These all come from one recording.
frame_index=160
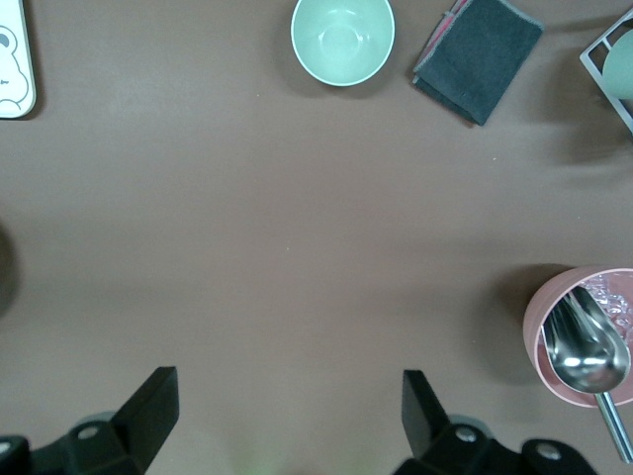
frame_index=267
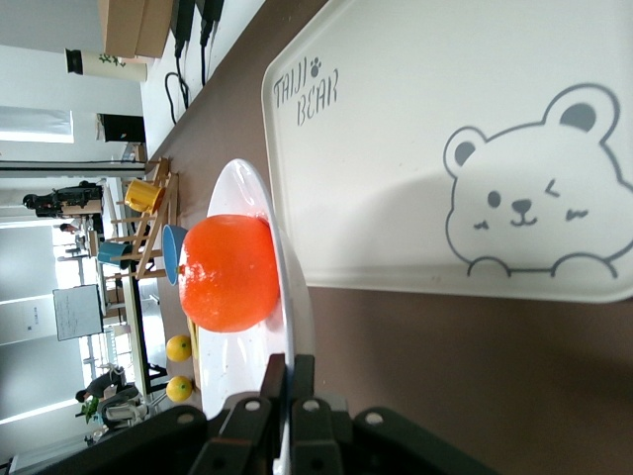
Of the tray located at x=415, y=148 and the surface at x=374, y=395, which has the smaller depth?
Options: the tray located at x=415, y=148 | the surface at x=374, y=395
the tray located at x=415, y=148

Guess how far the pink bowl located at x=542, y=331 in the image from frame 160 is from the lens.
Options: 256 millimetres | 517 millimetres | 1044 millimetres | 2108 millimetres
517 millimetres

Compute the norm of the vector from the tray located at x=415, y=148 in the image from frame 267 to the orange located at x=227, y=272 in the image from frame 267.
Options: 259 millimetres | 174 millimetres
174 millimetres

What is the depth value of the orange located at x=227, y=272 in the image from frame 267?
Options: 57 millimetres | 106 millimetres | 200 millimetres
200 millimetres

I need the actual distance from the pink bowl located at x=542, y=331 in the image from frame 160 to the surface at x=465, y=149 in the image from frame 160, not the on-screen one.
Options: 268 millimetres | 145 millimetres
268 millimetres

